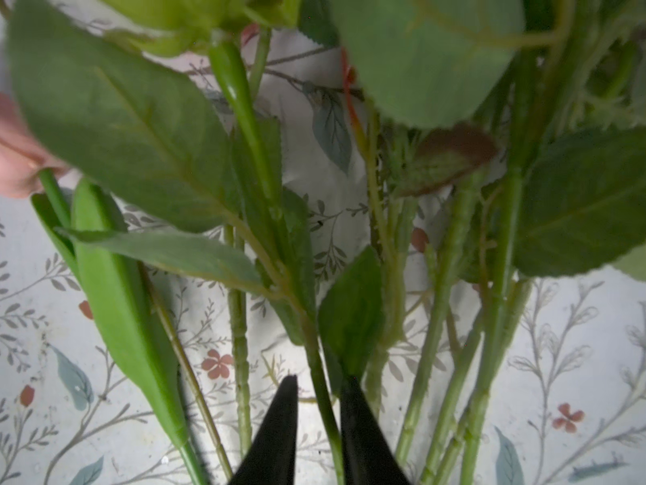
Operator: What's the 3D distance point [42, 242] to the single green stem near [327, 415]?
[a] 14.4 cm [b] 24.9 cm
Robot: a
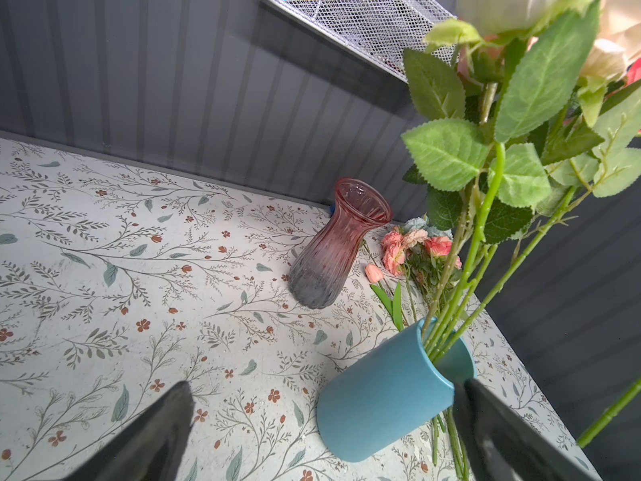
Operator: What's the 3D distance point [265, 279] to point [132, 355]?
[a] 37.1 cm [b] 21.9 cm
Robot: b
